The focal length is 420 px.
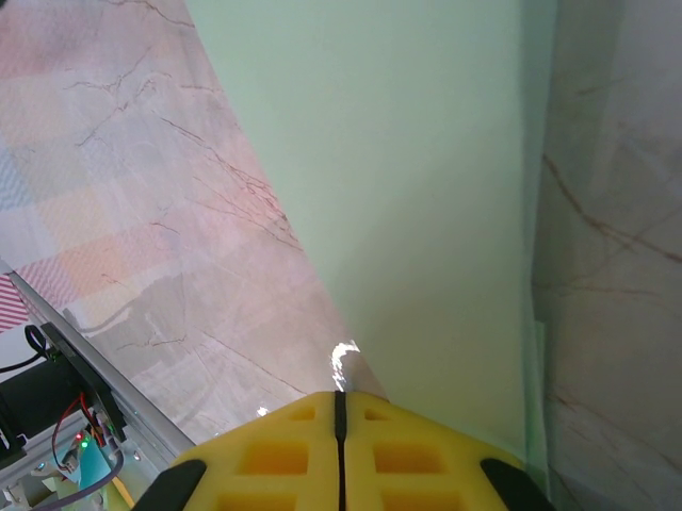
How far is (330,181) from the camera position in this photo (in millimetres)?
70

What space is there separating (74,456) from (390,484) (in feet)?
1.69

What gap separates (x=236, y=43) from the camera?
71mm

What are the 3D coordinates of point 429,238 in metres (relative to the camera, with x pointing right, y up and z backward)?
(0.014, 0.003, -0.060)

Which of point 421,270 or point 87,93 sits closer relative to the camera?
point 421,270

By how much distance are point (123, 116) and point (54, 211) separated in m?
0.14

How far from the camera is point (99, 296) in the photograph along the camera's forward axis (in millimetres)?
233

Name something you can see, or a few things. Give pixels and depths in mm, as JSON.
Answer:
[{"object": "paper", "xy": [416, 193], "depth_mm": 59}]

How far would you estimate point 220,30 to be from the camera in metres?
0.07

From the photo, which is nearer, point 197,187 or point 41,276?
point 197,187

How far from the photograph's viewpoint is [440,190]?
0.183 ft

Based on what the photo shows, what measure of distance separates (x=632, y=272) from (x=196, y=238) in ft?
0.33

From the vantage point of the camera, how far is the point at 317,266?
82 millimetres

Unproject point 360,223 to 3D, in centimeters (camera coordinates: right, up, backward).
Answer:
(0.4, 0.6, -6.9)

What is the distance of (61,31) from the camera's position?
0.392 ft

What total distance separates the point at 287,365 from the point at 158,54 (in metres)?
0.08

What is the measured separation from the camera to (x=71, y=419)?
0.43m

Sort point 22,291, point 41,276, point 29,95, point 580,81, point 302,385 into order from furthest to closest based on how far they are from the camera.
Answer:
point 22,291 → point 41,276 → point 29,95 → point 302,385 → point 580,81
